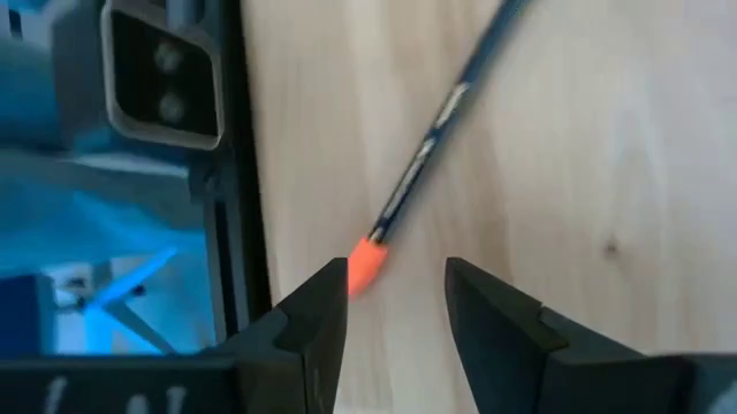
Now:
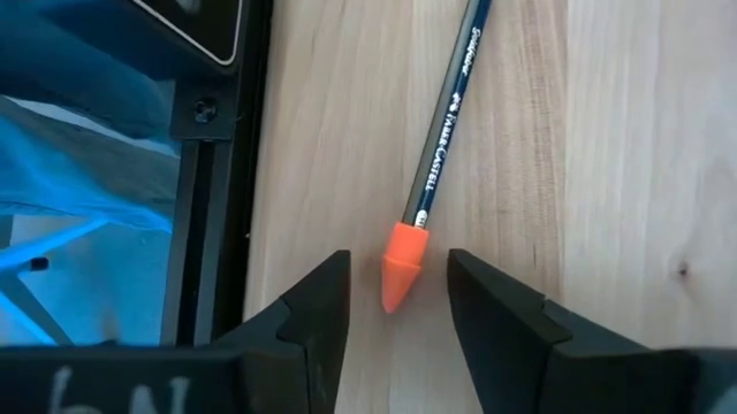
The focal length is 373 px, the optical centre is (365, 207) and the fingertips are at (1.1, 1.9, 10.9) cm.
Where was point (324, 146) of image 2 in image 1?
[305, 185]
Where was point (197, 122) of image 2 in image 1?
[208, 187]
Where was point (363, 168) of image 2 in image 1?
[338, 197]
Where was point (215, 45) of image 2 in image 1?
[206, 130]
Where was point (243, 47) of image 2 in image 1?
[228, 127]
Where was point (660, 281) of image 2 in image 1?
[593, 258]
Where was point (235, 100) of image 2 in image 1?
[232, 163]
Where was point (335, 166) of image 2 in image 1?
[317, 199]
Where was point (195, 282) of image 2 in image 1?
[231, 290]
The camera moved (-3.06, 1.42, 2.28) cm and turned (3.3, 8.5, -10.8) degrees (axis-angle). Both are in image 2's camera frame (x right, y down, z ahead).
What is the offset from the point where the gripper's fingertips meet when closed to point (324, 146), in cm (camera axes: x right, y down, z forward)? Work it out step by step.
Match in image 1: (305, 185)
Lens distortion: small
With the camera's turn undone = (305, 185) rotated by (-3.3, -8.5, 10.8) degrees = (250, 190)
Shift in x = 250 − 324 = -74 px
Pixels from centre = 250 − 365 = -115 px
Depth = (focal length × move right − pixels from centre × move ahead) / shift = (373 × (-3.06) − (-115) × 2.28) / (-74) = (-1141.38 − (-262.2)) / (-74) = -879.18 / (-74) = 11.9 cm
Right of the camera = (x − centre x) × depth / focal length = (324 − 365) × 11.9 / 373 = -1.3 cm
Down from the camera = (y − centre y) × depth / focal length = (146 − 207) × 11.9 / 373 = -1.9 cm
From the fingertips = (right, down, depth) − fingertips = (-1.3, -1.9, 11.9) − (1.1, 1.9, 10.9) = (-2.4, -3.8, 1.0) cm
Between the fingers? no
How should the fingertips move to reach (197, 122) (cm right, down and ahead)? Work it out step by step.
Match in image 1: (208, 187)
Lens distortion: small
With the camera's turn undone = (208, 187) rotated by (-3.3, -8.5, 10.8) degrees = (144, 171)
Shift in x = 144 − 197 = -53 px
Pixels from centre = 144 − 365 = -221 px
Depth = (focal length × move right − pixels from centre × move ahead) / shift = (373 × (-3.06) − (-221) × 2.28) / (-53) = (-1141.38 − (-503.88)) / (-53) = -637.5 / (-53) = 12.0 cm
Right of the camera = (x − centre x) × depth / focal length = (197 − 365) × 12.0 / 373 = -5.4 cm
Down from the camera = (y − centre y) × depth / focal length = (122 − 207) × 12.0 / 373 = -2.7 cm
From the fingertips = (right, down, depth) − fingertips = (-5.4, -2.7, 12.0) − (1.1, 1.9, 10.9) = (-6.5, -4.6, 1.1) cm
Between the fingers? no
